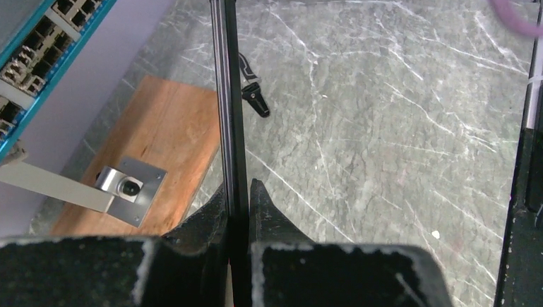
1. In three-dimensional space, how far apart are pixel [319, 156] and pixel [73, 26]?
roughly 35.4 cm
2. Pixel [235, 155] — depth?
roughly 10.3 cm
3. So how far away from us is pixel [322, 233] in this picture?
roughly 43.3 cm
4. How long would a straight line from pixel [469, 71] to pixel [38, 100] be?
roughly 56.4 cm
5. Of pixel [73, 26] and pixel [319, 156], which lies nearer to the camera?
pixel [73, 26]
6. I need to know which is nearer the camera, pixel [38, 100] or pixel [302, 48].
pixel [38, 100]
